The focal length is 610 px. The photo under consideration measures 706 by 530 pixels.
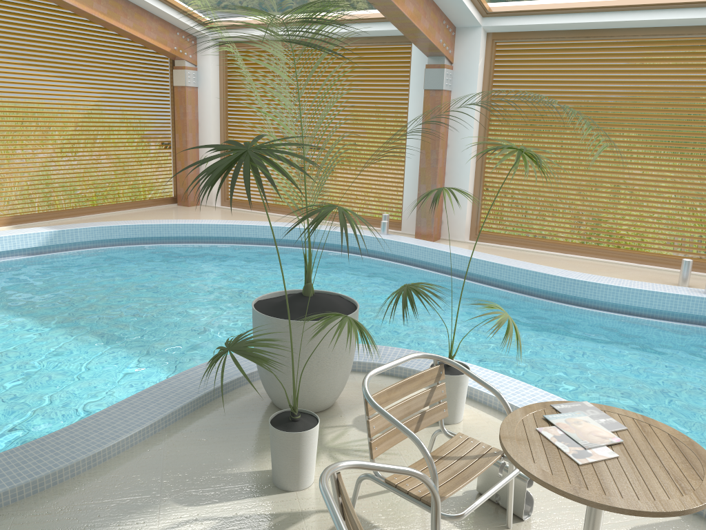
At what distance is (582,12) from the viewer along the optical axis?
7805 millimetres

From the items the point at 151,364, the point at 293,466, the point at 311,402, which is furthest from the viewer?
the point at 151,364

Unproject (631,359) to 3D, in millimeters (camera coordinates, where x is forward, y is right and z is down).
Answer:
(5524, 2513, 856)

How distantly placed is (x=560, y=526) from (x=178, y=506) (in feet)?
5.76

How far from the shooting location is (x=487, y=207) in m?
16.3

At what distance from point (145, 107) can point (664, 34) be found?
8.54m

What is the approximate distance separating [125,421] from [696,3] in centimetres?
752

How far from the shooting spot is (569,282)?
23.1 ft

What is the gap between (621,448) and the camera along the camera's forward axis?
6.82 feet

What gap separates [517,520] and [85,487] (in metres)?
2.05

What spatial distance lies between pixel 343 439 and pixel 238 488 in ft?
2.35

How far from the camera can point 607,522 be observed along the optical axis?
9.31ft

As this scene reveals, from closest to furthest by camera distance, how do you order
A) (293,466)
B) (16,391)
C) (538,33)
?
(293,466) → (16,391) → (538,33)

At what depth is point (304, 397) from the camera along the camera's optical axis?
11.9 ft

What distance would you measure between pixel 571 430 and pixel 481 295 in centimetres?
530

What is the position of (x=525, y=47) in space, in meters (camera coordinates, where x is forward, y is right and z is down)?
(8.72, 2.46, -3.10)

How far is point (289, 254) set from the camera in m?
9.15

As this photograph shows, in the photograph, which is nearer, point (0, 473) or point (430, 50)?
point (0, 473)

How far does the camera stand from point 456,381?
11.8 ft

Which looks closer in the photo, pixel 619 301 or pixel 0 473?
pixel 0 473

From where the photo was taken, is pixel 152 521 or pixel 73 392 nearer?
pixel 152 521

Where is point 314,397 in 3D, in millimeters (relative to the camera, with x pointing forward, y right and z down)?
(3641, -228, 786)

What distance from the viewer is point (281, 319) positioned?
3.48 meters
